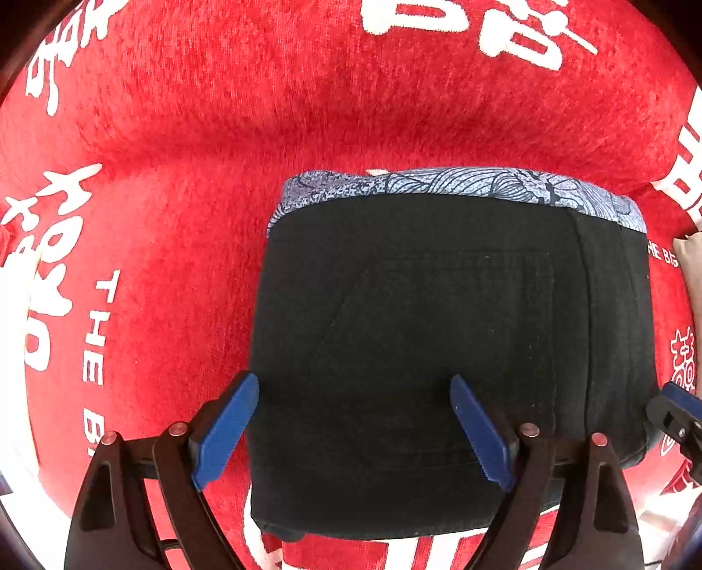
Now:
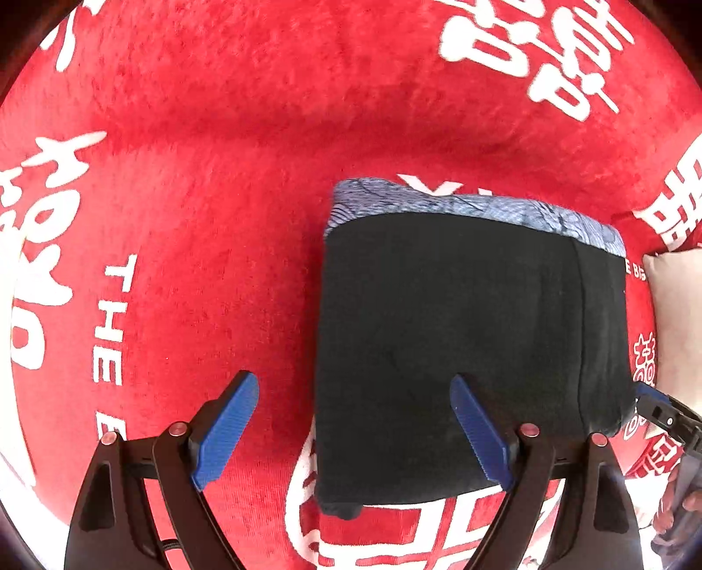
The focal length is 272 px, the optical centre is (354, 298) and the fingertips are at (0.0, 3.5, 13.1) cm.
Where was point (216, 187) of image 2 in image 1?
[187, 203]
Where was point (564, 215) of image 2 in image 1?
[555, 182]
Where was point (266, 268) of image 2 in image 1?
[227, 277]
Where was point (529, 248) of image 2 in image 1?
[505, 225]
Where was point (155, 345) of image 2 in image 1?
[128, 349]
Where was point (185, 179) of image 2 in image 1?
[162, 199]
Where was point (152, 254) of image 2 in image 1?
[132, 268]
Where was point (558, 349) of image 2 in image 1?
[556, 342]
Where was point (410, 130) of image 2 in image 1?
[367, 120]
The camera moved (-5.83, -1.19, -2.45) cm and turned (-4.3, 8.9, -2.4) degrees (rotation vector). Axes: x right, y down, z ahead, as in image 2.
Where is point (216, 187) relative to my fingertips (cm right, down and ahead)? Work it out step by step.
In image 1: (187, 203)
Lens distortion: too large to triangulate
Depth ≈ 18.9 cm
Right of the camera ≈ -11.3 cm
Down from the camera ≈ -9.1 cm
Offset = (right, down, depth) - fingertips = (-11.3, -9.1, 18.9) - (0.0, 3.5, 13.1) = (-11.3, -12.6, 5.8) cm
Between the fingers? no
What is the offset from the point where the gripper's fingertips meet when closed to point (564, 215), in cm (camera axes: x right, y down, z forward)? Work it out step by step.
In image 1: (555, 182)
Lens distortion: too large to triangulate
Depth ≈ 15.6 cm
Right of the camera ≈ 16.3 cm
Down from the camera ≈ -6.4 cm
Offset = (right, down, depth) - fingertips = (16.3, -6.4, 15.6) - (0.0, 3.5, 13.1) = (16.3, -9.9, 2.5) cm
Between the fingers? no
